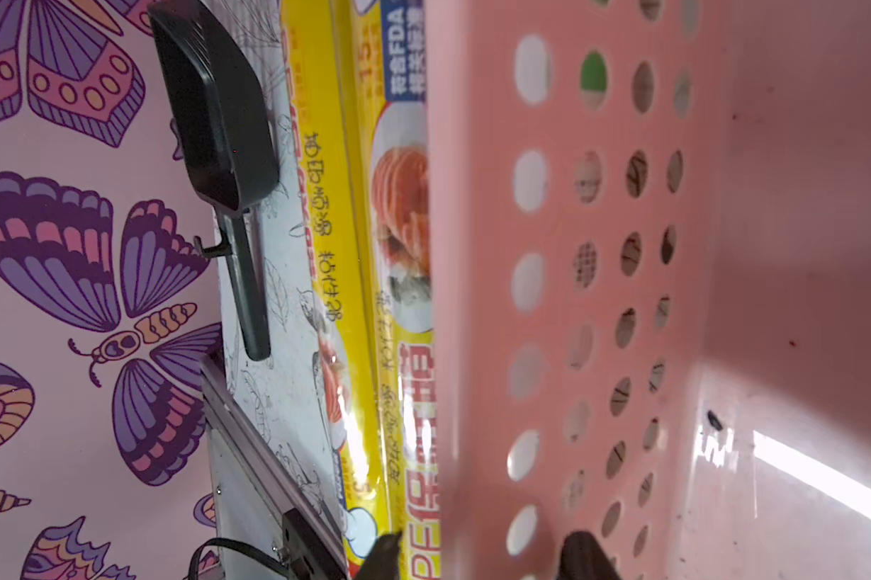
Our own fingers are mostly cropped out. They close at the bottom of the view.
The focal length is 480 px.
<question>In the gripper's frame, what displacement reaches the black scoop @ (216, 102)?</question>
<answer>Left: 15.4 cm, up: 5.6 cm, forward: 22.4 cm</answer>
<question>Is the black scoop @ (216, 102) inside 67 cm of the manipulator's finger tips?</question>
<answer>Yes</answer>
